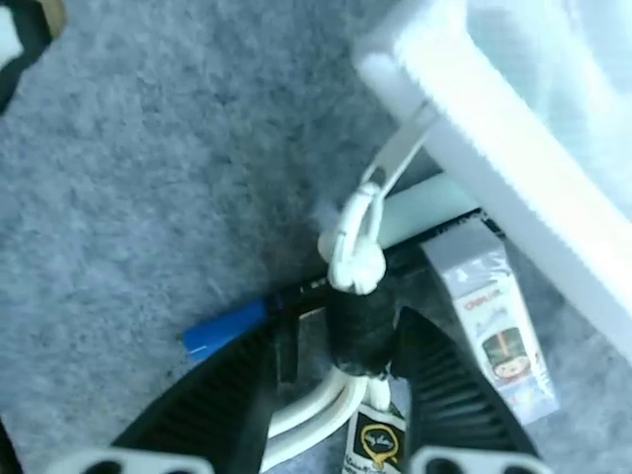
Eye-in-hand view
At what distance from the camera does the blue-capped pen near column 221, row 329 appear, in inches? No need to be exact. 5 in.
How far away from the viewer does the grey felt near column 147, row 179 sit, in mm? 115 mm.
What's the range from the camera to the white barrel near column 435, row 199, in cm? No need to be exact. 11 cm.
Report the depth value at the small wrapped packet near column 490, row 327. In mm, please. 108 mm.
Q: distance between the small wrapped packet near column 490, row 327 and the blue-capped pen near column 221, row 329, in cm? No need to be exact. 7 cm.
